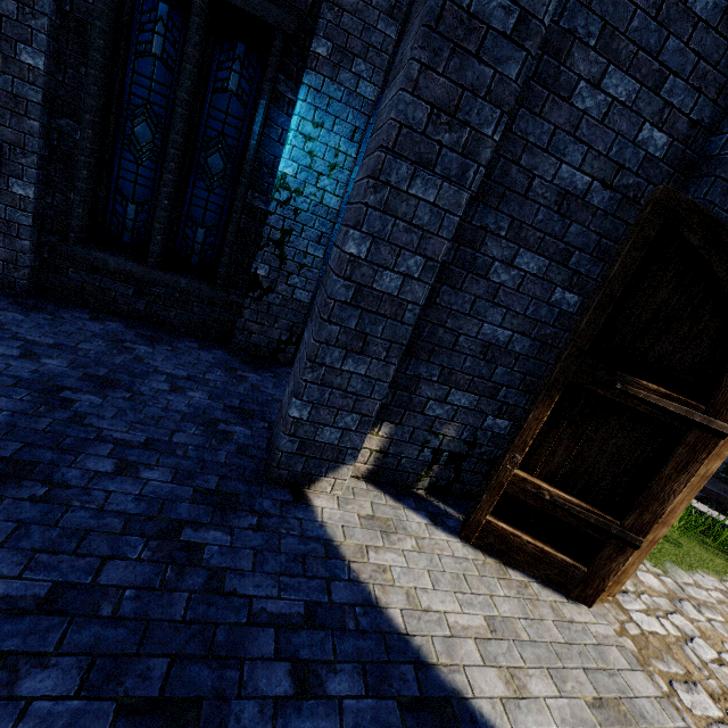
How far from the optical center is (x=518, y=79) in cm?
259

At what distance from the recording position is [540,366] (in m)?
3.92

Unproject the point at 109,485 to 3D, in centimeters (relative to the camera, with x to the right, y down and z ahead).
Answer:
(-198, 94, 284)

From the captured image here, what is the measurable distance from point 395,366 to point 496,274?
1308mm

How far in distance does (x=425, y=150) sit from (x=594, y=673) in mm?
4225

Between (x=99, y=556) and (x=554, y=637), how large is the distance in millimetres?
3526

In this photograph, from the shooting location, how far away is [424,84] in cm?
250

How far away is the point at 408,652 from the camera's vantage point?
2486 millimetres

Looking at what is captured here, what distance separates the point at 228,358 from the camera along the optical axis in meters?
5.70

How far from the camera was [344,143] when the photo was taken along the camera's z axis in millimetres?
5160

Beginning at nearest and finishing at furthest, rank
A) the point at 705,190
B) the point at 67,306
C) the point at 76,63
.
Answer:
1. the point at 705,190
2. the point at 76,63
3. the point at 67,306

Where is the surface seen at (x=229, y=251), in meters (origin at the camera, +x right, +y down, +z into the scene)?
(-2.07, -1.72, 5.58)

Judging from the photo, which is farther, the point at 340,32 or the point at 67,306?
the point at 67,306

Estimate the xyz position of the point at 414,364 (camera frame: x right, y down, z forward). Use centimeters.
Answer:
(51, 1, 363)

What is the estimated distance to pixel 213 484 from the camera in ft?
10.6

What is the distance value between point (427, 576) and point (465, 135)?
3.55m

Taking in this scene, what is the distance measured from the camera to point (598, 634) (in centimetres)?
326

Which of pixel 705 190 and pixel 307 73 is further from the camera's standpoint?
pixel 307 73

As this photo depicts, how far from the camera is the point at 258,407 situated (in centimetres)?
470

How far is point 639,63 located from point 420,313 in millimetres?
2653

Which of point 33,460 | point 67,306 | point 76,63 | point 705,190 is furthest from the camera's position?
point 67,306

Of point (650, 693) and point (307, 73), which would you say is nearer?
point (650, 693)

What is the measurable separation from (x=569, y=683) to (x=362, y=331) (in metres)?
3.09
